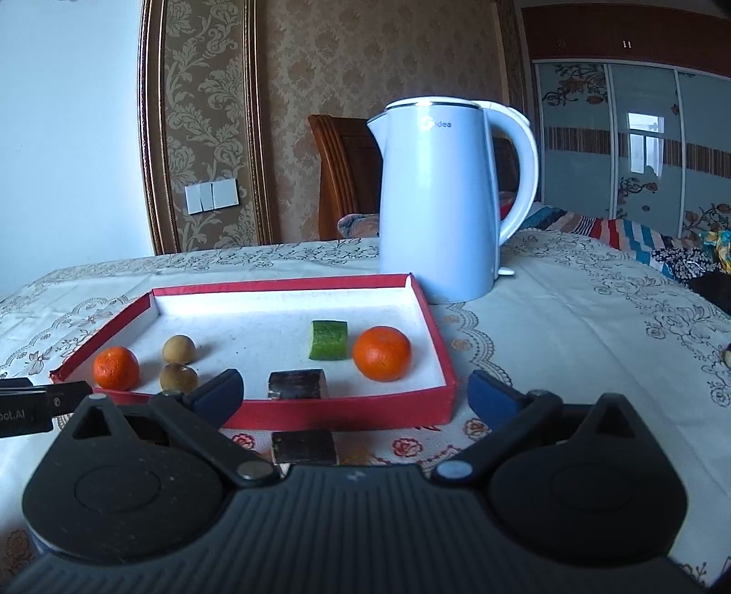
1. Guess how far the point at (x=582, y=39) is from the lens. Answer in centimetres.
Maybe 206.8 centimeters.
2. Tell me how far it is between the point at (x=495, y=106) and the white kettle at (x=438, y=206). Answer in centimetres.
It's about 14.3 centimeters.
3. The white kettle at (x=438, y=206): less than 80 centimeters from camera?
yes
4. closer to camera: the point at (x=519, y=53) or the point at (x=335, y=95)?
Pretty sure it's the point at (x=335, y=95).
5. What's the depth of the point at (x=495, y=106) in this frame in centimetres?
Maybe 32.9 centimeters.
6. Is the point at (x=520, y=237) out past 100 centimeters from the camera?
no
